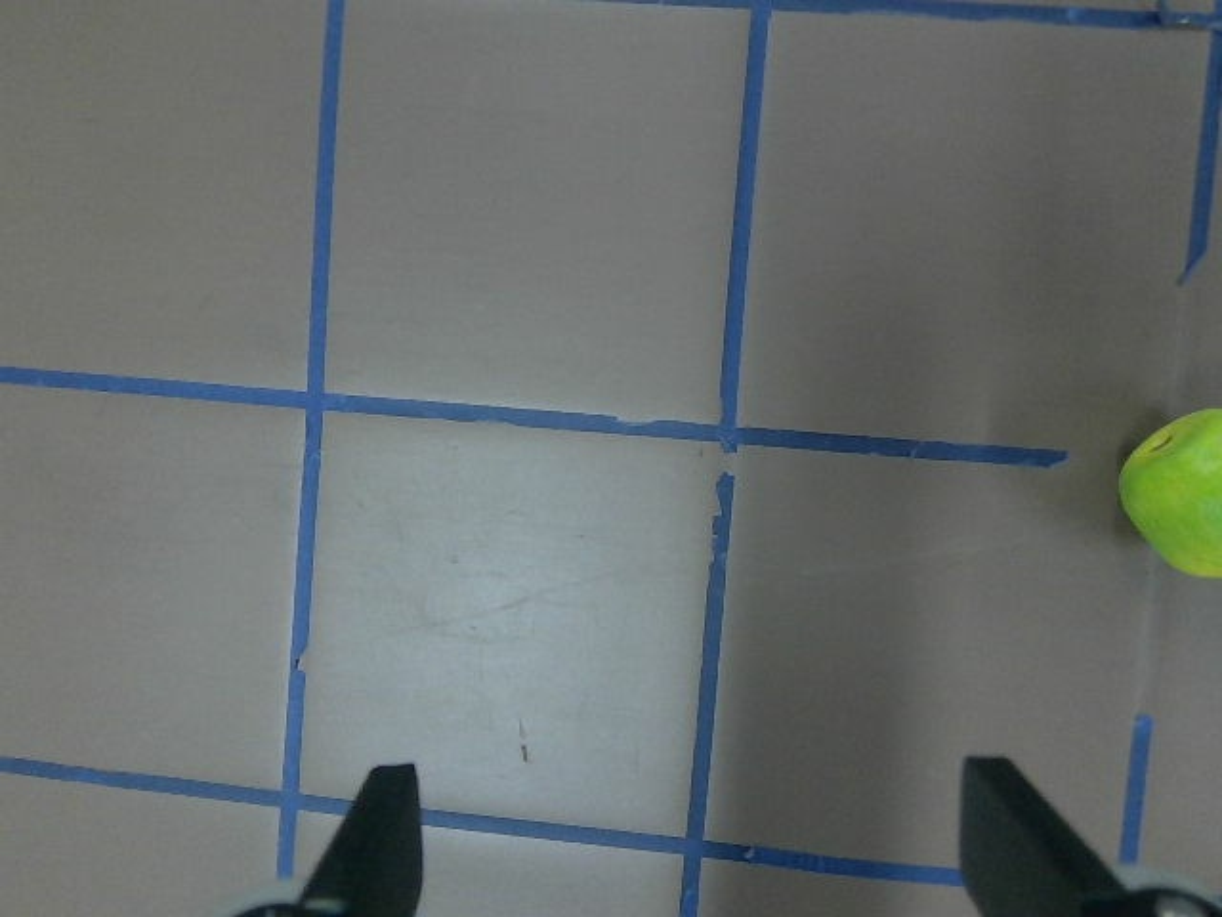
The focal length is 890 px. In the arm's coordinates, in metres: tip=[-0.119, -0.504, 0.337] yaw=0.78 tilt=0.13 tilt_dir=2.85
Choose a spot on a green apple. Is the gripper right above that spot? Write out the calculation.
Green apple: at (1173, 472)
Going straight down, the gripper lands at: (680, 561)
Offset right in the picture ≈ 0.237 m
Offset up in the picture ≈ 0.047 m
Picture right, in the arm's axes = (cos(yaw), sin(yaw)) = (cos(0.78), sin(0.78)) = (0.711, 0.703)
Picture up, in the arm's axes = (-sin(yaw), cos(yaw)) = (-0.703, 0.711)
Move = offset right · picture right + offset up · picture up = 0.237 · (0.711, 0.703) + 0.047 · (-0.703, 0.711) = (0.135, 0.200) m
New position = tip + move = (-0.119, -0.504) + (0.135, 0.200) = (0.016, -0.304) m
Distance to move = √(0.135² + 0.200²) = 0.241 m
Lined up (within 0.02 m)? 0.241 ≥ 0.02, so no
